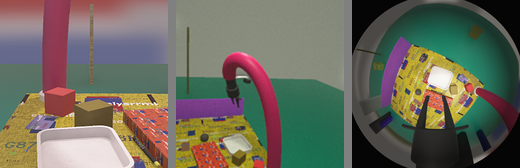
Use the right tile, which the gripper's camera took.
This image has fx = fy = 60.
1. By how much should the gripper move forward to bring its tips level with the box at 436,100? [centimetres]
about 20.6cm
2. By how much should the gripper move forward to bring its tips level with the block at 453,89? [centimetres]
about 20.6cm
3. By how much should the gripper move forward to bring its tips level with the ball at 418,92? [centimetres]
about 23.0cm
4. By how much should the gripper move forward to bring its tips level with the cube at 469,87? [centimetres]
about 19.8cm
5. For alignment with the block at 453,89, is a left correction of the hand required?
no
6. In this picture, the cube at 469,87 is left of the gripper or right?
right
